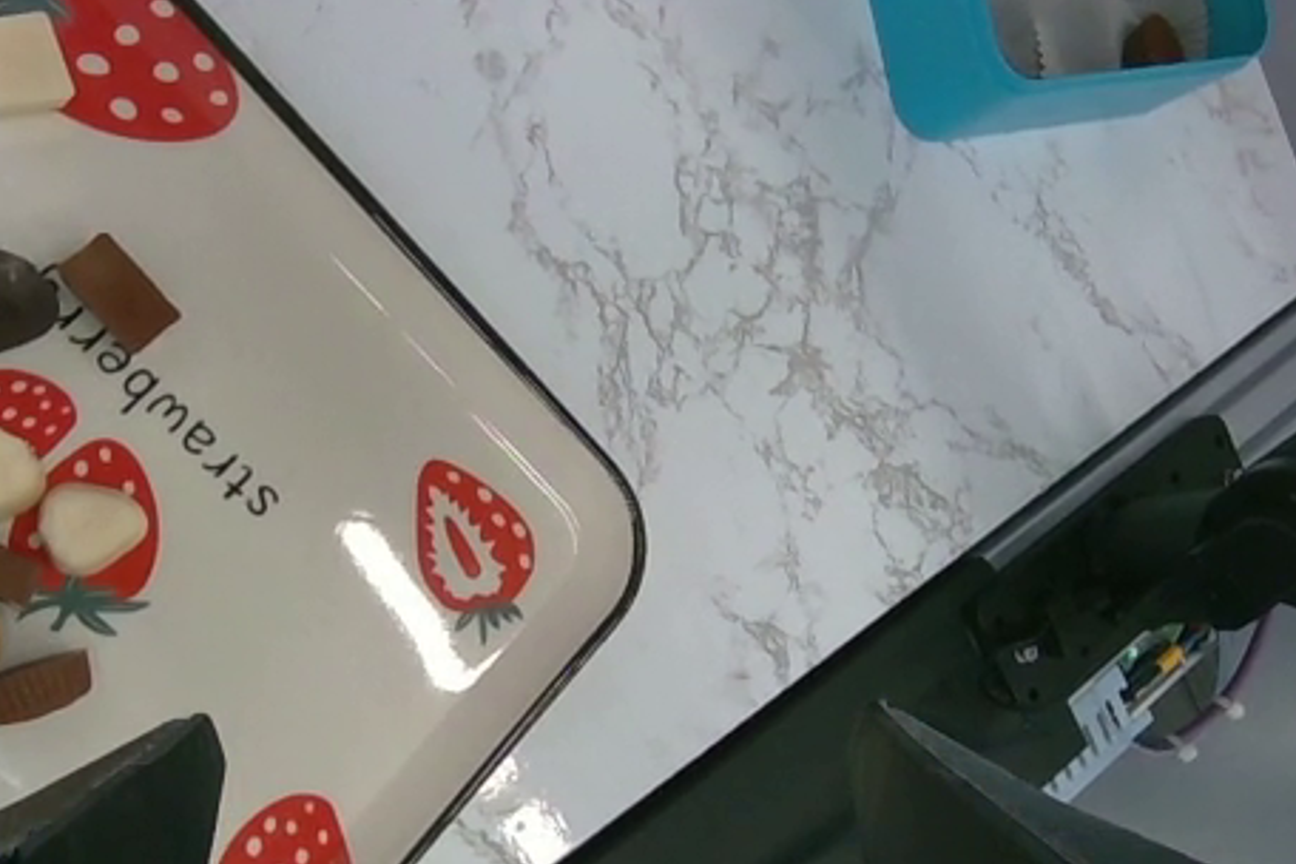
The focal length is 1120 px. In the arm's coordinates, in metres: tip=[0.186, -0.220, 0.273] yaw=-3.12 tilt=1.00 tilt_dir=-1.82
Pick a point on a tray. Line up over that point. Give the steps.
Tray: at (396, 547)
Where the gripper would land: (256, 698)
Offset right in the image: about 0.050 m
Offset up in the image: about 0.055 m
Image right, in the arm's axes = (cos(yaw), sin(yaw)) = (cos(-3.12), sin(-3.12)) = (-1.000, -0.022)
Image up, in the arm's axes = (-sin(yaw), cos(yaw)) = (0.022, -1.000)
Move = offset right * image right + offset up * image up = 0.050 * (-1.000, -0.022) + 0.055 * (0.022, -1.000) = (-0.049, -0.056) m
New position = tip + move = (0.186, -0.220) + (-0.049, -0.056) = (0.137, -0.276) m
Length of the move = sqrt((-0.049)^2 + (-0.056)^2) = 0.074 m
Lined up already (within 0.02 m)? 0.074 >= 0.02, so no
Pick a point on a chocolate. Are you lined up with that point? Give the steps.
Chocolate: at (112, 285)
Where the gripper would land: (256, 698)
Offset right in the image: about -0.051 m
Offset up in the image: about 0.133 m
Image right, in the arm's axes = (cos(yaw), sin(yaw)) = (cos(-3.12), sin(-3.12)) = (-1.000, -0.022)
Image up, in the arm's axes = (-sin(yaw), cos(yaw)) = (0.022, -1.000)
Move = offset right * image right + offset up * image up = -0.051 * (-1.000, -0.022) + 0.133 * (0.022, -1.000) = (0.054, -0.132) m
New position = tip + move = (0.186, -0.220) + (0.054, -0.132) = (0.240, -0.352) m
Length of the move = sqrt(0.054^2 + (-0.132)^2) = 0.143 m
Lined up (within 0.02 m)? 0.143 >= 0.02, so no
